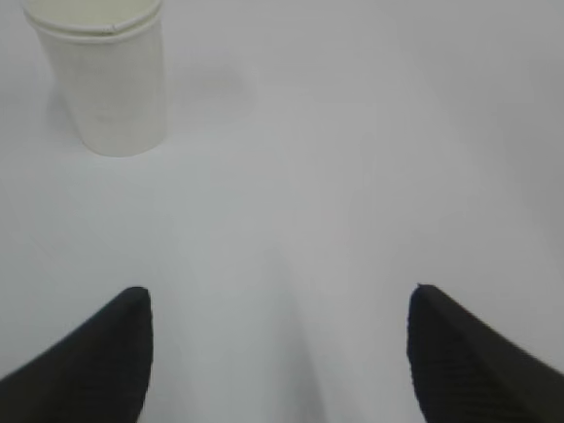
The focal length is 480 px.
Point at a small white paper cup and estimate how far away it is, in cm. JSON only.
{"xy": [101, 66], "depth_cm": 23.8}
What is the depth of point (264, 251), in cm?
24.3
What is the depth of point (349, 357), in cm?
20.5
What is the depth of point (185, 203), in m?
0.264
